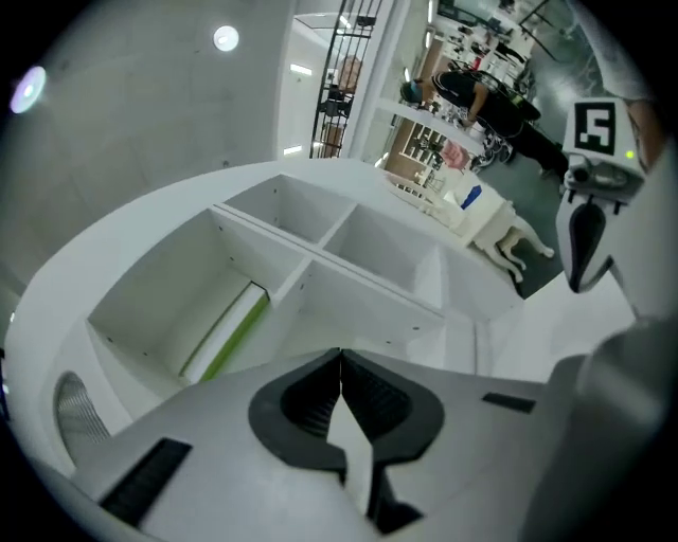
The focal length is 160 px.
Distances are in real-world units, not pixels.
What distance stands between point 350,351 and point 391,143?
7358 mm

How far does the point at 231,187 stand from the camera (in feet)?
2.742

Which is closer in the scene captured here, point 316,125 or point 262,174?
point 262,174

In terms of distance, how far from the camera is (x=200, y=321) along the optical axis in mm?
372

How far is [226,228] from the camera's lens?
1.167 feet

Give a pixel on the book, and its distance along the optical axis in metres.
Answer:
(227, 335), 0.166 metres

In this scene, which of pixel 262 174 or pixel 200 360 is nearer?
pixel 200 360

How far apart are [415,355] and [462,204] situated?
5.359ft

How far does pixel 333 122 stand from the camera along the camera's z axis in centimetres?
318.2

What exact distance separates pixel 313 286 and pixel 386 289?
6.58 inches

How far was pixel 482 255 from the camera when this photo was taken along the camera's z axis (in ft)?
3.584

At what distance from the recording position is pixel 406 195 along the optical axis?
1279 millimetres

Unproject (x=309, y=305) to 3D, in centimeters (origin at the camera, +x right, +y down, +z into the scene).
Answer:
(-8.5, 10.3, 45.2)

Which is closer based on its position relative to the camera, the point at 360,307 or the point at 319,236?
the point at 360,307

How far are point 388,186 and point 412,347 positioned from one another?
1.414 meters

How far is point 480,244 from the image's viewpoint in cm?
104.1

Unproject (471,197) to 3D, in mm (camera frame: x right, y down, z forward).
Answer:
(1243, -683, 1172)

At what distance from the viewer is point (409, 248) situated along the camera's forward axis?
523 millimetres
